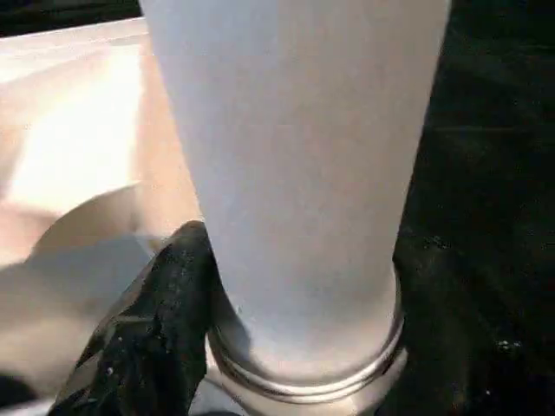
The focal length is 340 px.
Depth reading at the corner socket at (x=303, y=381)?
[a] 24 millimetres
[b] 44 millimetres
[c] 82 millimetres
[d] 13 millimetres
[c]
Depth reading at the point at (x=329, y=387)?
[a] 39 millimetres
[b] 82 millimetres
[b]
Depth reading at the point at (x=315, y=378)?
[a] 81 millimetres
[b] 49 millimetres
[a]
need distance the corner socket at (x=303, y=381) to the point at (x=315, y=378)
3 millimetres
